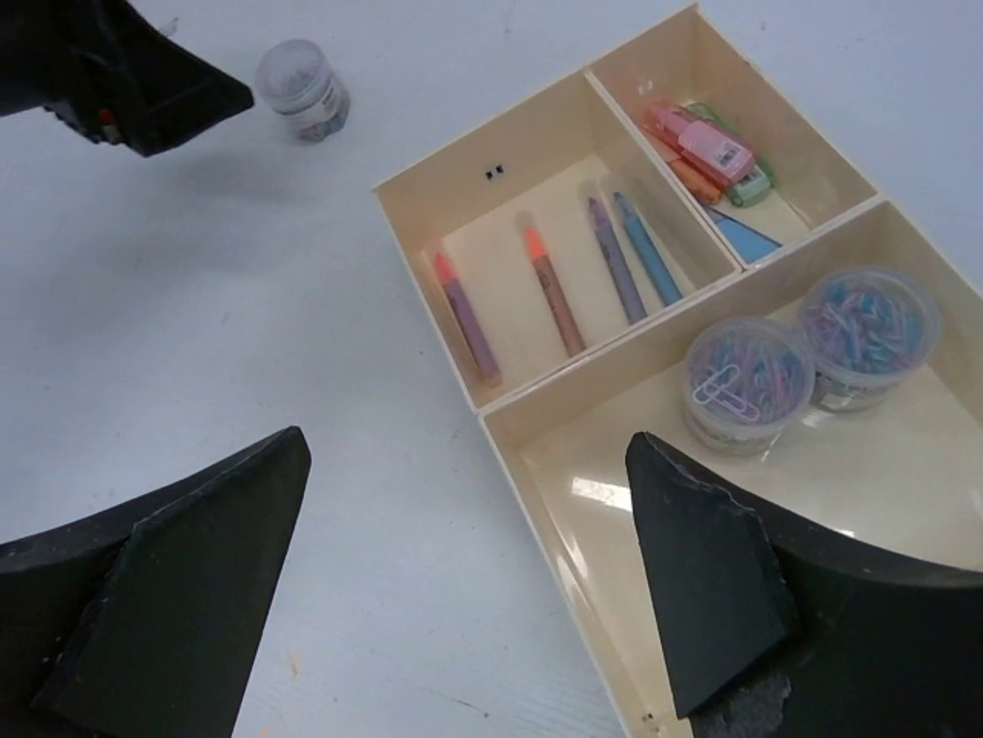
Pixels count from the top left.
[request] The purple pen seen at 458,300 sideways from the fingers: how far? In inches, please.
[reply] 0.7 in left
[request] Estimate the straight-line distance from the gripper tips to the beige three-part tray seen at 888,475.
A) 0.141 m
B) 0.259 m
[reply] B
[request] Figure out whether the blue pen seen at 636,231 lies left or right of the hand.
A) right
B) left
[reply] A
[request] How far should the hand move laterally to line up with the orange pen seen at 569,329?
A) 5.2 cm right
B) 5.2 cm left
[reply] A
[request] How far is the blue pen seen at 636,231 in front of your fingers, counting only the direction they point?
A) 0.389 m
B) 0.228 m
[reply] B
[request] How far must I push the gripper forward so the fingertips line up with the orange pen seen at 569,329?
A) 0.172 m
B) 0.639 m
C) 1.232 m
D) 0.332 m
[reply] A
